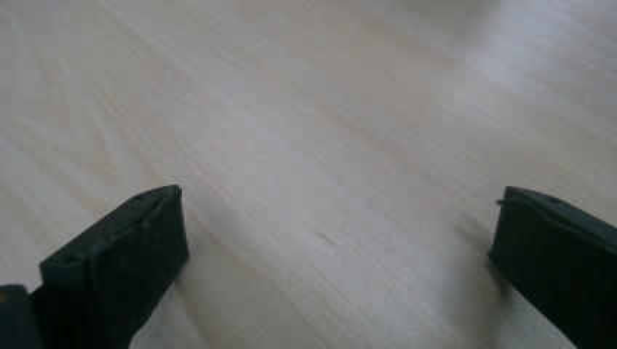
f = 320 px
the spot at (42, 98) depth from viewpoint: 12 cm
the spot at (443, 23) z distance from camera: 14 cm
point-to-point distance the spot at (466, 138)–the spot at (42, 98): 16 cm
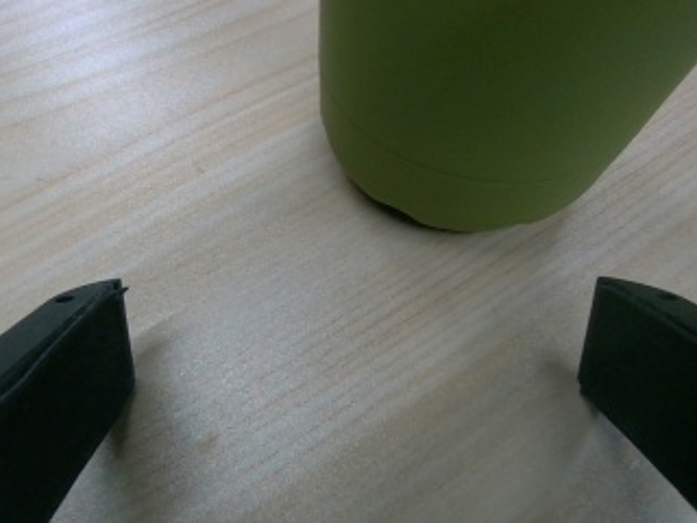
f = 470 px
the spot at (173, 388) depth from viewpoint: 9 cm
the spot at (604, 120) z distance from camera: 8 cm
point-to-point distance the spot at (604, 120)–the spot at (49, 378): 9 cm
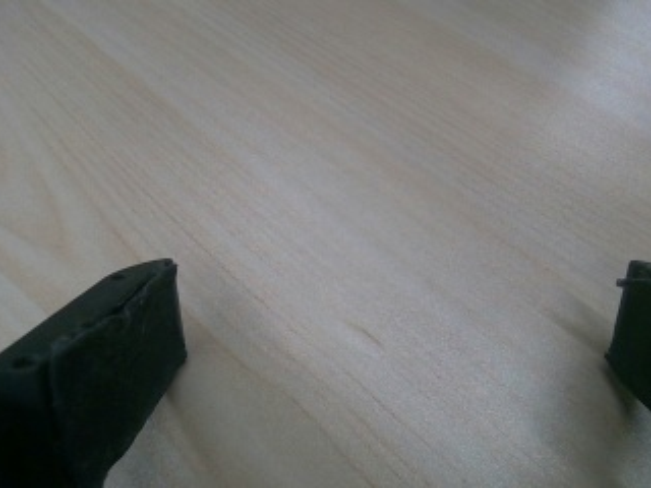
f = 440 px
the spot at (308, 72) depth from viewpoint: 14 cm
the spot at (108, 425) z distance from camera: 7 cm
point-to-point distance the spot at (108, 425)–the spot at (485, 297): 8 cm
